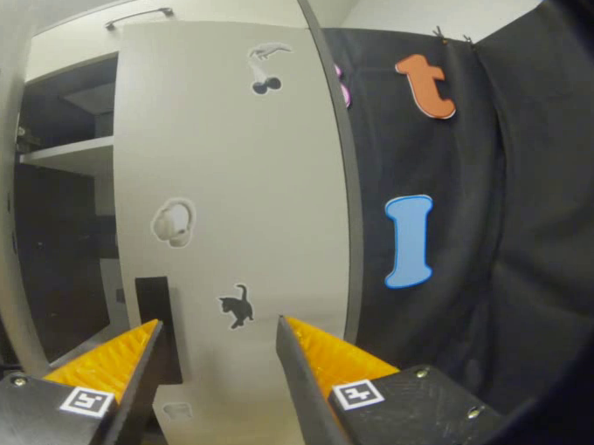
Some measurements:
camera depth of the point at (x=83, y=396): 5.4 cm
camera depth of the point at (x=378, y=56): 78.6 cm
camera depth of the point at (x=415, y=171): 75.0 cm
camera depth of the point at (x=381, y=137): 77.0 cm
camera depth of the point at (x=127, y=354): 9.6 cm
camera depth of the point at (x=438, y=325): 72.9 cm
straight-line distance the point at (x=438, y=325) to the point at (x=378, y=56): 97.0 cm
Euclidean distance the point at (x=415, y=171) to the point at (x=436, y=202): 11.5 cm
